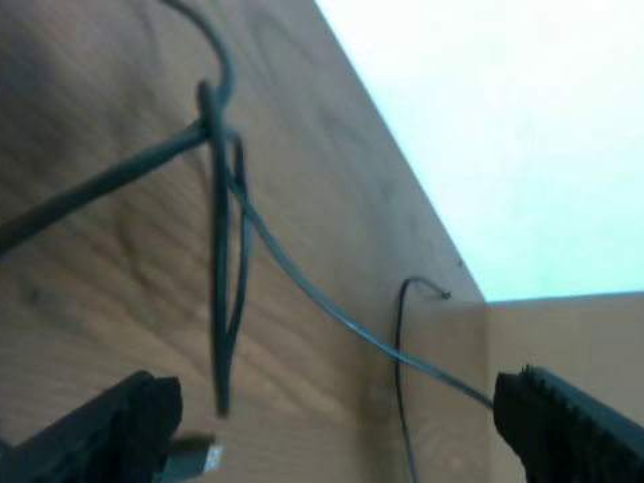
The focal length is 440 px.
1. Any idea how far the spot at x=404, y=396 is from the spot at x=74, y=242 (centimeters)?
38.9
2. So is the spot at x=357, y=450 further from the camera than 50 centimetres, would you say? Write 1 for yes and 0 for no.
0
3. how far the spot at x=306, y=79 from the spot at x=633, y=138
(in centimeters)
40.4
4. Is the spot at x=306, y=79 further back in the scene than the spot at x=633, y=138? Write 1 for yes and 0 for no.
0
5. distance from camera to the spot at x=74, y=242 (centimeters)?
18.7
